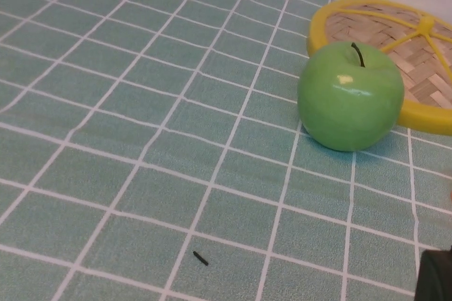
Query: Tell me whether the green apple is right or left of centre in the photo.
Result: right
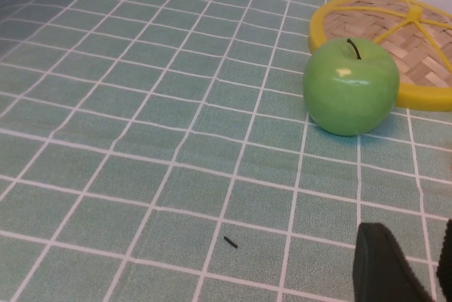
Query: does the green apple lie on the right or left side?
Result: right
